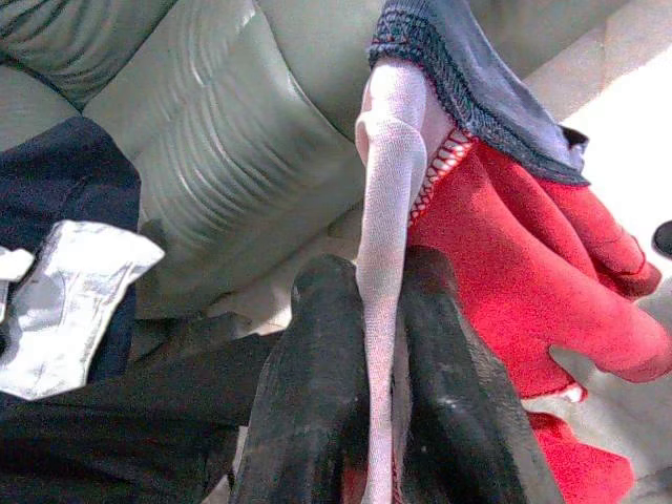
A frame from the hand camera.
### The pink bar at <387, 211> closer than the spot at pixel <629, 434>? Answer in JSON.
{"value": true}

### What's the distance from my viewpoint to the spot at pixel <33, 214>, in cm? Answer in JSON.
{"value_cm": 44.3}

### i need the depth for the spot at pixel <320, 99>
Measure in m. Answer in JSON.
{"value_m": 0.595}

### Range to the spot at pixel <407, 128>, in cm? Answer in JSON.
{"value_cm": 7.2}

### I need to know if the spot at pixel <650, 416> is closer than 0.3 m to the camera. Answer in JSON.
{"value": false}

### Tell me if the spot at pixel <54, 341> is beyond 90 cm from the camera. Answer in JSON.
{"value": false}

